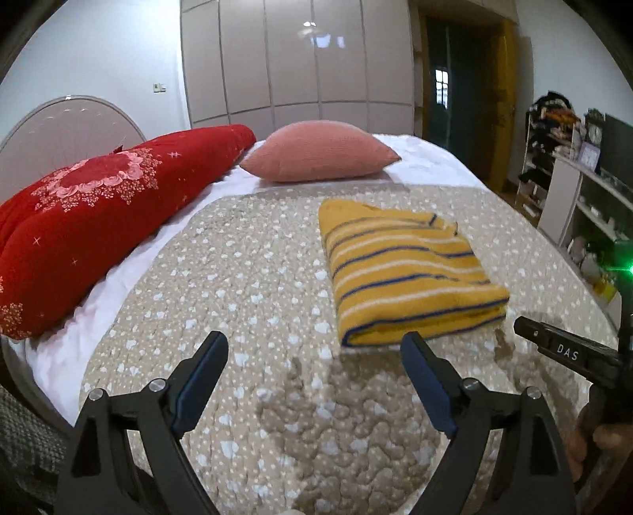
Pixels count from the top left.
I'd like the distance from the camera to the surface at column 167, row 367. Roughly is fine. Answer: 22 cm
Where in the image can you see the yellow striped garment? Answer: column 411, row 273
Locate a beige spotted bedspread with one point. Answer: column 245, row 285
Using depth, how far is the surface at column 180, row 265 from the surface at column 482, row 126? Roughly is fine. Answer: 326 cm
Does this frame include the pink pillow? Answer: yes
